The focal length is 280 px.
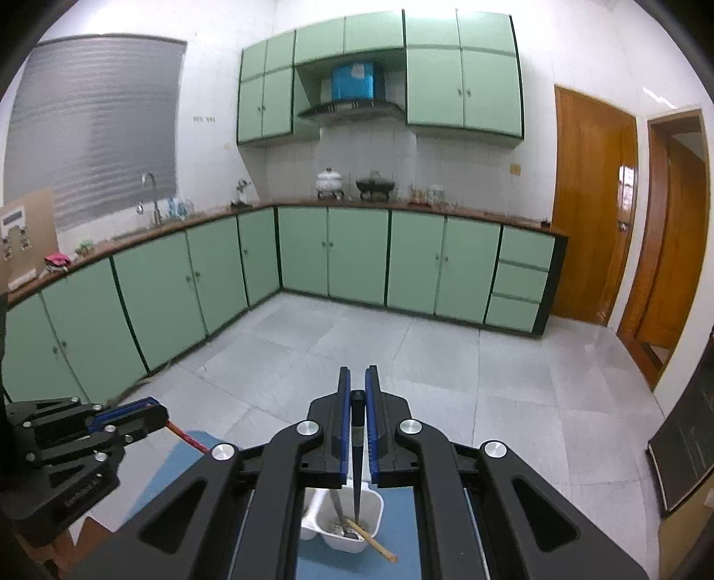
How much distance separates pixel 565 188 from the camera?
158.9 centimetres

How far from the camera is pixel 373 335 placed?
1.77 metres

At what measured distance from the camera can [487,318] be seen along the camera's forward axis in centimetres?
177.4

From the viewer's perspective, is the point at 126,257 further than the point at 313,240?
No

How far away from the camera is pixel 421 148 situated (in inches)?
76.21

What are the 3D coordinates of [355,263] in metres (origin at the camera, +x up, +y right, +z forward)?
(0.293, -0.013, 1.996)

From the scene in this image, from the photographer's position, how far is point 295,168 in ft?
7.90

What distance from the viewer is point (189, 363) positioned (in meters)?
1.40

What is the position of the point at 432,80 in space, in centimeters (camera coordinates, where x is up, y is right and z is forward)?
(147.8, 49.3, 131.1)

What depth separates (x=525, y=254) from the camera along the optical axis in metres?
1.49

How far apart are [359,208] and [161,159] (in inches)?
61.59

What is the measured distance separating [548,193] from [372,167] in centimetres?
151.0

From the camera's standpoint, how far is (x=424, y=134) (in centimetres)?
178.2

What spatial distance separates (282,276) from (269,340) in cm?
78.5

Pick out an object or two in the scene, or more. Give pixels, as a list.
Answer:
- metal utensil (342, 518)
- black chopstick (356, 469)
- wooden stick (374, 542)

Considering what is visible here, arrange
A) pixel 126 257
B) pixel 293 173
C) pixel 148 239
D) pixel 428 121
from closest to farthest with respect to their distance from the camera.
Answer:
1. pixel 126 257
2. pixel 148 239
3. pixel 428 121
4. pixel 293 173

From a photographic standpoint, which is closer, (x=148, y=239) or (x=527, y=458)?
(x=527, y=458)

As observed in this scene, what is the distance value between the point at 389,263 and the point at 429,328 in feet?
1.74
